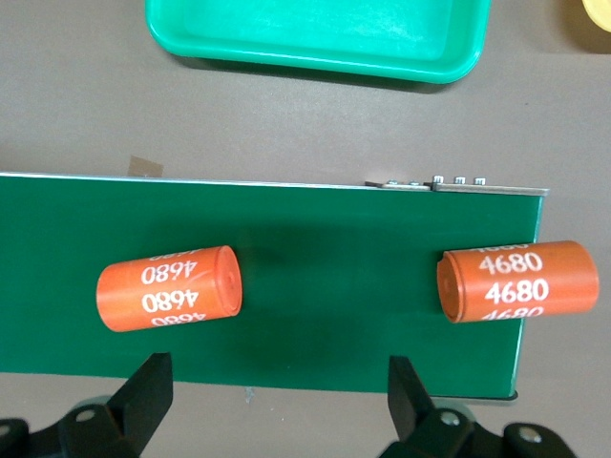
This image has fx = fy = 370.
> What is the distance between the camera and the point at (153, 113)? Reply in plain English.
Looking through the camera, the point at (153, 113) is about 309 millimeters away.
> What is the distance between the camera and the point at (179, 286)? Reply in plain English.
Looking through the camera, the point at (179, 286) is about 217 millimeters away.
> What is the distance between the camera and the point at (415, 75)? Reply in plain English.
Looking through the camera, the point at (415, 75) is about 274 millimeters away.
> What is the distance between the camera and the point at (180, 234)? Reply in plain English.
Looking through the camera, the point at (180, 234) is about 256 millimeters away.
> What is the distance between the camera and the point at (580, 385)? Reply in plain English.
Looking through the camera, the point at (580, 385) is about 340 millimeters away.
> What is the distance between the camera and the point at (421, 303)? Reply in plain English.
Looking through the camera, the point at (421, 303) is about 260 millimeters away.
